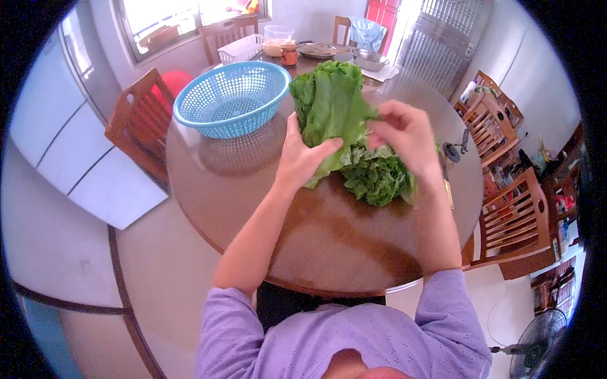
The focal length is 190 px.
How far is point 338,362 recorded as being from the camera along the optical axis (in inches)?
6.15

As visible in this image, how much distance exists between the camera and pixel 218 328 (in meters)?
0.210

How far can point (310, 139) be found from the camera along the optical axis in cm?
29.5

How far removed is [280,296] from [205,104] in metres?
0.647

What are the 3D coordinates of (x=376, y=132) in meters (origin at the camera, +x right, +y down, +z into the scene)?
(0.111, -0.096, 0.241)

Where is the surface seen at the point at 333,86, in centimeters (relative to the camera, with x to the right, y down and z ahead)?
(5.1, -15.8, 22.9)

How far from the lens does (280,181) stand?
284mm

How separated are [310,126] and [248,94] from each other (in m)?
0.384

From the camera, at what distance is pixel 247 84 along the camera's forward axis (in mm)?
538

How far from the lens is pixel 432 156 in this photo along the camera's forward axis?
198 millimetres

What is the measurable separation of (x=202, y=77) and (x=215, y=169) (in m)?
0.315

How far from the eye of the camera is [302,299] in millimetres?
511

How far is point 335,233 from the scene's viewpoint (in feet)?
1.626

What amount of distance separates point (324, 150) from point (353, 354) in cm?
27.1

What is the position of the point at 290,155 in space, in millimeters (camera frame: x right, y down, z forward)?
(-9, -69, 281)

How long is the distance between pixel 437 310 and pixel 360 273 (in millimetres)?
288

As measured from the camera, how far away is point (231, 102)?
1.753 ft
